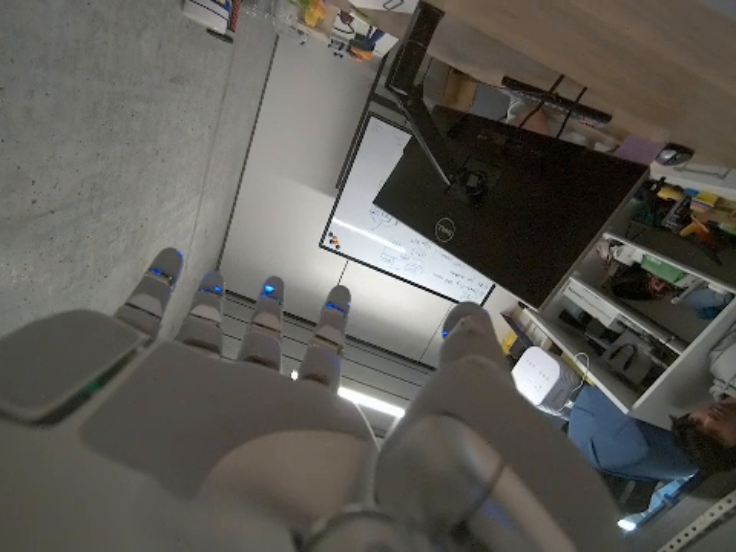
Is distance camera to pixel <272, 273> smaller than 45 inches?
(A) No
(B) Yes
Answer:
A
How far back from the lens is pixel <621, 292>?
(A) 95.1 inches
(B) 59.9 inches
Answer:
A
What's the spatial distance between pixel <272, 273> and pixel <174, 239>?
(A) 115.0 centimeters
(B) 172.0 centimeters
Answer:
A
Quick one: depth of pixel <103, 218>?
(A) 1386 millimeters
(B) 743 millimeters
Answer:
B
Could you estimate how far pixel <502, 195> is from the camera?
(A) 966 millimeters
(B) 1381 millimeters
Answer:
A
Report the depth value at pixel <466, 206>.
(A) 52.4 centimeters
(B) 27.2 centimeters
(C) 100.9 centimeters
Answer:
C
